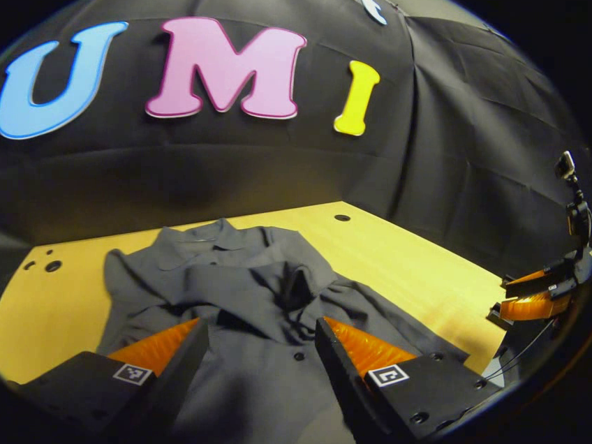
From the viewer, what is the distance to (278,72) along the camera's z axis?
417 mm

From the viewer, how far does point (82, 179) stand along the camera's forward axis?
314 mm

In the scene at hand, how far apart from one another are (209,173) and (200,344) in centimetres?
47.7

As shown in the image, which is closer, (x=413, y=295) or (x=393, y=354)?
(x=393, y=354)

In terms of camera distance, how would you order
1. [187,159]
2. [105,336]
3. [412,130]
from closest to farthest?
1. [105,336]
2. [187,159]
3. [412,130]

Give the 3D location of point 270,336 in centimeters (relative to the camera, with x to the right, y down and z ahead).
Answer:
(-2.7, 16.4, 24.6)

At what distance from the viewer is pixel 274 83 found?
432mm

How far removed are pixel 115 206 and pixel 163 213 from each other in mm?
132

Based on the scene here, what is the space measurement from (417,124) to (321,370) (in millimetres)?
889

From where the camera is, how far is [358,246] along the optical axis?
51.5 cm

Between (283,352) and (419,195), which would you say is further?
(419,195)

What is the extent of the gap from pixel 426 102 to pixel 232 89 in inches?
27.03

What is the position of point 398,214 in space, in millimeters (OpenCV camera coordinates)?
(418, -33, 835)

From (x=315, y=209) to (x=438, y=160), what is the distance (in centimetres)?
53.6

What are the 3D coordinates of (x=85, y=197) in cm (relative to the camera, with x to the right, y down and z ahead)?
(-48.3, -6.9, 34.4)

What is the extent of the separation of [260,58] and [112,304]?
0.642 metres

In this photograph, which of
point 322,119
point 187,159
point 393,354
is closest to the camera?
point 393,354

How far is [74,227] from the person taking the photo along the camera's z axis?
0.365 m

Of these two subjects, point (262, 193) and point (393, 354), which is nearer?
point (393, 354)

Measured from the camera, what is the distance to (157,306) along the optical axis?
0.260 metres

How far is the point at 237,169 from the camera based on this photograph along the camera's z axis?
53.4cm

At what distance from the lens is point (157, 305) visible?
263 millimetres

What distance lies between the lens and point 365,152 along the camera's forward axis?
2.346 feet
